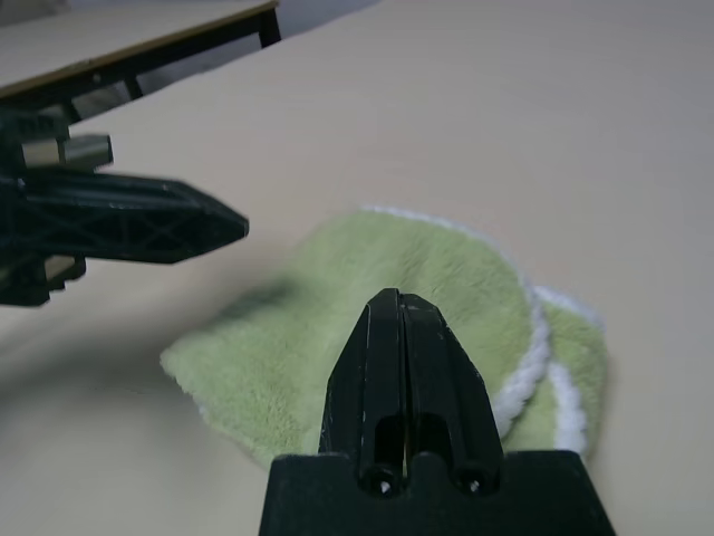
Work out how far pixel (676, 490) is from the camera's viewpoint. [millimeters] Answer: Around 167 mm.
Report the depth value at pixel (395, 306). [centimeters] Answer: That's 10.7 cm.
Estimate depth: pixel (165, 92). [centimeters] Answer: 66.3 cm or so.
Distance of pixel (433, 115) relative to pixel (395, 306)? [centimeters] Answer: ~40.8 cm
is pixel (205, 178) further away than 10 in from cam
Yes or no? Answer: Yes.
